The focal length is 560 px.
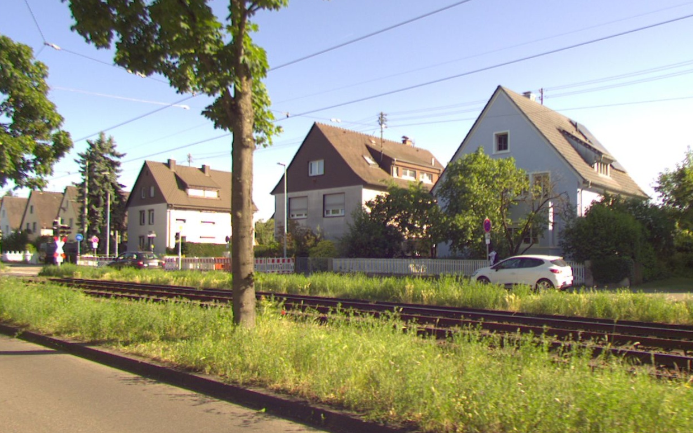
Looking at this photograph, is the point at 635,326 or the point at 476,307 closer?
the point at 635,326

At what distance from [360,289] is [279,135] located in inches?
368

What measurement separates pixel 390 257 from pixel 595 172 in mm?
13891

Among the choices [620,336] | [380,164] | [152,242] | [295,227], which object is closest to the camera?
[620,336]

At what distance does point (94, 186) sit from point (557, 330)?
59812mm

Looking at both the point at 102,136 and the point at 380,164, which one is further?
the point at 102,136

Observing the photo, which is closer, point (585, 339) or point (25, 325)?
point (585, 339)

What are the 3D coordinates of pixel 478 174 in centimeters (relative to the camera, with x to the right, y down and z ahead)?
(683, -210, 2851)

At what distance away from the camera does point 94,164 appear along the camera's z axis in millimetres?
63871

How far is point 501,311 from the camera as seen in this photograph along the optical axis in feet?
43.7

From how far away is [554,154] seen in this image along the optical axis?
3065 centimetres

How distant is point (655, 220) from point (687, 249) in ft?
32.1

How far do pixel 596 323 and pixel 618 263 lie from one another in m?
12.0

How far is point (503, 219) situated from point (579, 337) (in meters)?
18.0

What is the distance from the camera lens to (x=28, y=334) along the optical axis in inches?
380

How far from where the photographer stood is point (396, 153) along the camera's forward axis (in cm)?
4984

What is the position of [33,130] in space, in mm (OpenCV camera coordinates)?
(-8537, -2283, 15859)

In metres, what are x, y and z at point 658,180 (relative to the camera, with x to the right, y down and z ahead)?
(24.61, -2.78, 42.85)

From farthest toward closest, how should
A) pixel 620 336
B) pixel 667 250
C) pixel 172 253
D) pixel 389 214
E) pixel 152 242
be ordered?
1. pixel 172 253
2. pixel 152 242
3. pixel 389 214
4. pixel 667 250
5. pixel 620 336

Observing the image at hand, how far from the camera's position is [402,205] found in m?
35.5

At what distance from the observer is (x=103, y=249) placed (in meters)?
60.9

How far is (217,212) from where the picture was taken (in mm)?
63861

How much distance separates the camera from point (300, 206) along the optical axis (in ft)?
149
